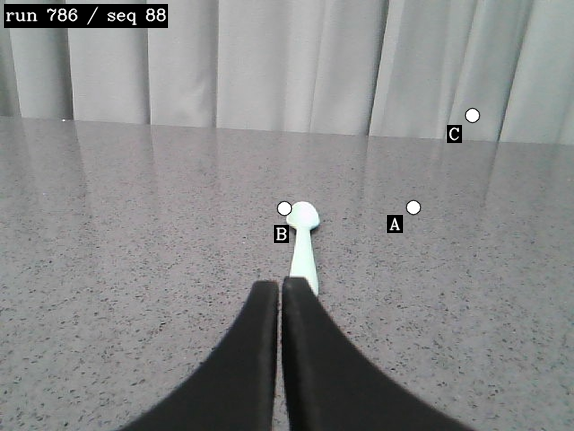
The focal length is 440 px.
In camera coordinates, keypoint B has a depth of 18.8 in.
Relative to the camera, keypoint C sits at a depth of 30.3 in.
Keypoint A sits 19.5 in from the camera.
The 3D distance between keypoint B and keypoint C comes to 18.3 in.
